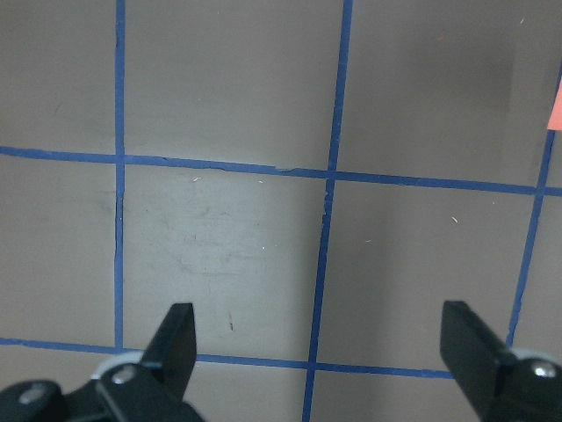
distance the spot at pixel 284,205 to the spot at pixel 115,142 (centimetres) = 20.2
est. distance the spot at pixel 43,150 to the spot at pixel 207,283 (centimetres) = 23.9
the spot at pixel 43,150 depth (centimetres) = 46.1
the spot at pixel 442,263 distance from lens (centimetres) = 48.5
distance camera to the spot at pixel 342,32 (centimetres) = 43.5
